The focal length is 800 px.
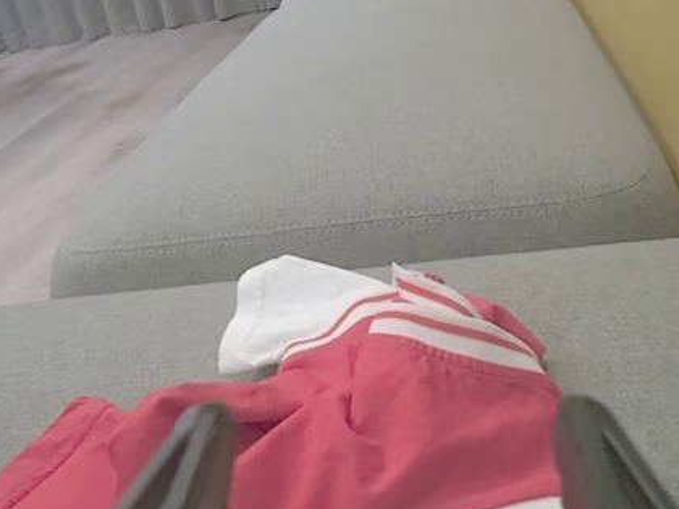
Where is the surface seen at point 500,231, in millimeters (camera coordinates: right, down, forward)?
(127, -17, 631)

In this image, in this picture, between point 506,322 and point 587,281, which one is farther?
point 587,281

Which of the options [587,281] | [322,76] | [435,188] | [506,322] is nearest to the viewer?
[506,322]

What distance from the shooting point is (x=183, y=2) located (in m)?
3.931

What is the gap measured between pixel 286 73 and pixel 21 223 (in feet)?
3.531

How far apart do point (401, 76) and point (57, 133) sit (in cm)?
189.4

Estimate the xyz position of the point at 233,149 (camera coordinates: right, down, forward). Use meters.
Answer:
(-0.099, -0.097, 0.778)

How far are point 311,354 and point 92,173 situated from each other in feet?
6.117

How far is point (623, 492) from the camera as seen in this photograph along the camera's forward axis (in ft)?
0.283

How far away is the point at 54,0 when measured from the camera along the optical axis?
4.010 metres

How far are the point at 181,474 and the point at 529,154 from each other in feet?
2.022

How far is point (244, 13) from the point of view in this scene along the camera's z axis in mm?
3903

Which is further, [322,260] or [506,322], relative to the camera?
[322,260]

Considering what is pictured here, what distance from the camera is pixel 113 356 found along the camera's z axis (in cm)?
42.9

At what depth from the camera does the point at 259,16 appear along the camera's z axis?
3.818m

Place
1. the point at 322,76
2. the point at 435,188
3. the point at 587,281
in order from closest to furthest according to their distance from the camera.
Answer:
1. the point at 587,281
2. the point at 435,188
3. the point at 322,76

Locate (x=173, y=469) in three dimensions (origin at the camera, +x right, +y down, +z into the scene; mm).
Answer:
(-20, 25, 93)

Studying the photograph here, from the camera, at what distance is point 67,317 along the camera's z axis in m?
0.502

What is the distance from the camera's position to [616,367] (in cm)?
33.1

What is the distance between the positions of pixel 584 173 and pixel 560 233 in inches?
2.32

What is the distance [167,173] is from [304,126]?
0.137 m

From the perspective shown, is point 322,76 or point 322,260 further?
point 322,76

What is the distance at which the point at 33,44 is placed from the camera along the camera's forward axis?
13.504 ft
